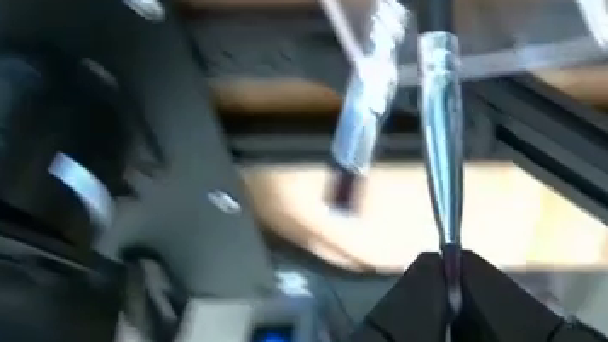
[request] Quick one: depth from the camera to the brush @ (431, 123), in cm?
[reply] 9.6 cm
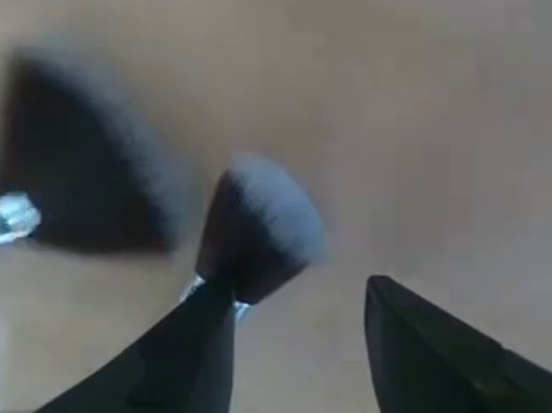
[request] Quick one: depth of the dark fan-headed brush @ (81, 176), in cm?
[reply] 10.9 cm
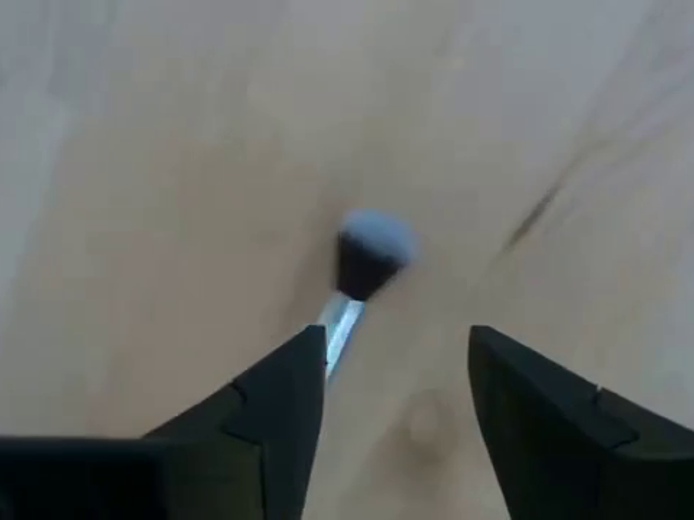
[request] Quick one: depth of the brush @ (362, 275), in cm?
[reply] 15.2 cm
